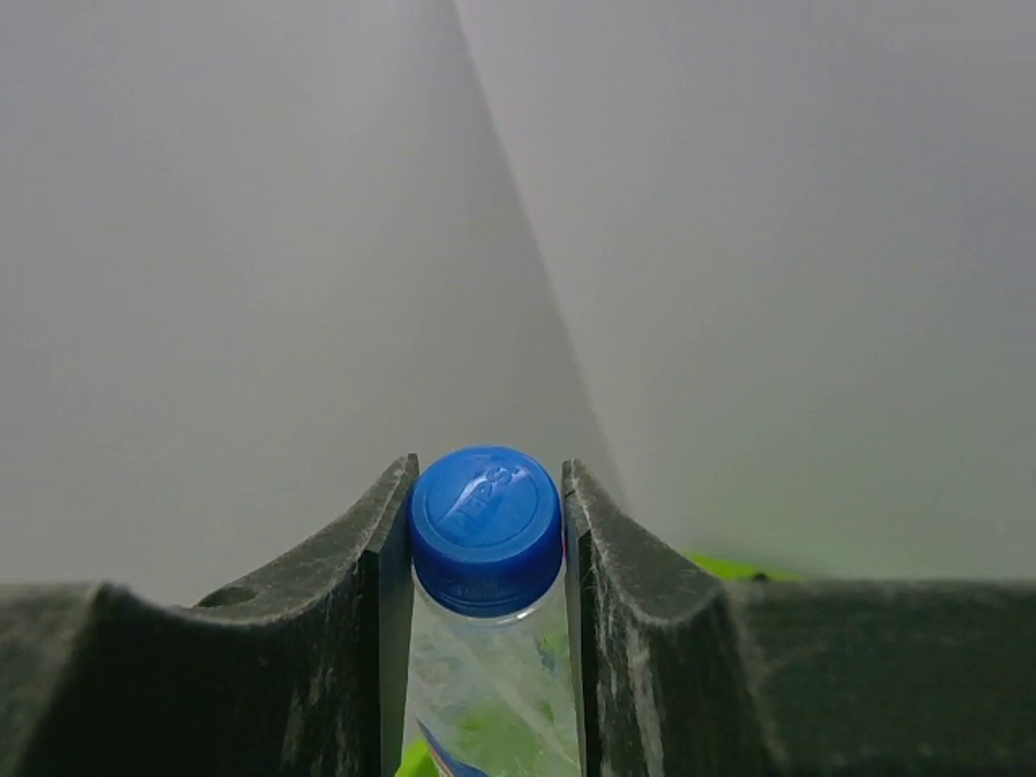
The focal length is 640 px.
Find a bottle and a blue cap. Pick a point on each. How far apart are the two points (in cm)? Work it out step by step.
Bottle: pixel (491, 704), depth ≈ 15.4 cm
Blue cap: pixel (483, 505), depth ≈ 12.5 cm
Difference in the image plane ≈ 5.4 cm
Depth difference = 15.4 - 12.5 = 2.9 cm
Total distance = √(difference in the image plane² + depth difference²) = √(5.4² + 2.9²) = 6.1 cm
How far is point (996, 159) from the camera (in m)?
0.279
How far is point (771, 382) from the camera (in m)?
0.426
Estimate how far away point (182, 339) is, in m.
0.409
